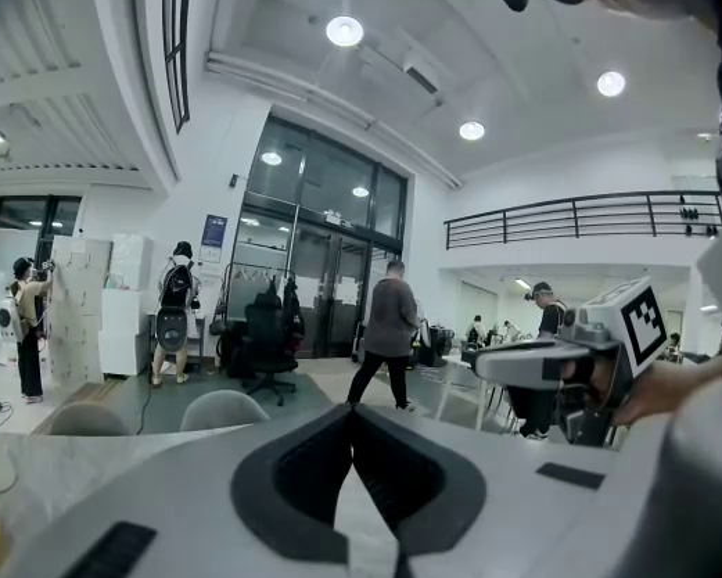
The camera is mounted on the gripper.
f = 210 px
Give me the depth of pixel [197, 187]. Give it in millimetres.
Its depth is about 2422mm.
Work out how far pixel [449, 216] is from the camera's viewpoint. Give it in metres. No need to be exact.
Its depth is about 5.26m.
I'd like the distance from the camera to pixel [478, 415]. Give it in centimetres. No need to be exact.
It's roughly 155cm from the lens.
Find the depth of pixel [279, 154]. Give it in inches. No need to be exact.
Its depth is about 131in.
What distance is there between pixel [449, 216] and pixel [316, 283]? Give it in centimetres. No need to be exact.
Straight line: 393cm.
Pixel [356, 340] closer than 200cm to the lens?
no
